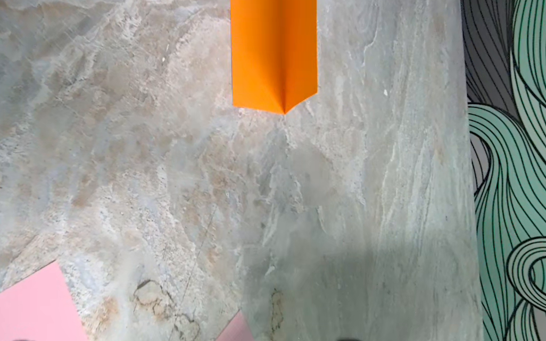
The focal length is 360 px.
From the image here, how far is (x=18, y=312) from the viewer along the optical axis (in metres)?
0.151

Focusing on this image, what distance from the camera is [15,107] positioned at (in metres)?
0.149

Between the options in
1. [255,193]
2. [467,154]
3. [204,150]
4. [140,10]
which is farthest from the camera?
[467,154]

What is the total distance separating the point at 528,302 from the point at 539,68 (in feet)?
1.207

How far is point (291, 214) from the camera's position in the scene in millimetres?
314

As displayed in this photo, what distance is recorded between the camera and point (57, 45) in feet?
0.547

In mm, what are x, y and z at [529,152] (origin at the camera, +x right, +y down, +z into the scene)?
(414, -32, 728)

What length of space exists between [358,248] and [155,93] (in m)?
0.266

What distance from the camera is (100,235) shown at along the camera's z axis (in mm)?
183

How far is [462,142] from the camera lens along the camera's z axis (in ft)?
2.239

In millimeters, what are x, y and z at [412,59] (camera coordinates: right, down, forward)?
(179, -142, 542)

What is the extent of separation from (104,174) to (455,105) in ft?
2.048

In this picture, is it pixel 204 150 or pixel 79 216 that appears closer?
pixel 79 216

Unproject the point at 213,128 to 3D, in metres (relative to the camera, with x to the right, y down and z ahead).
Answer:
(-0.044, -0.028, 0.251)

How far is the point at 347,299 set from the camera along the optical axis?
37.4 cm

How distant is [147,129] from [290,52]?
14.7cm

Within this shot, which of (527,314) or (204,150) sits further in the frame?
(527,314)

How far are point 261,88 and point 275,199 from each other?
0.280 ft

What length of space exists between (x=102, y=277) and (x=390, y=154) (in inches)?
14.74

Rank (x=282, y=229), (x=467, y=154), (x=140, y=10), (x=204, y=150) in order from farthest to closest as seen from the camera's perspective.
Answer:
(x=467, y=154) > (x=282, y=229) > (x=204, y=150) > (x=140, y=10)

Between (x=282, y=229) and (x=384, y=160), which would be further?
(x=384, y=160)

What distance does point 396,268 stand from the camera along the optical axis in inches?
18.25

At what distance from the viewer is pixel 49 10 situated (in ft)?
0.539
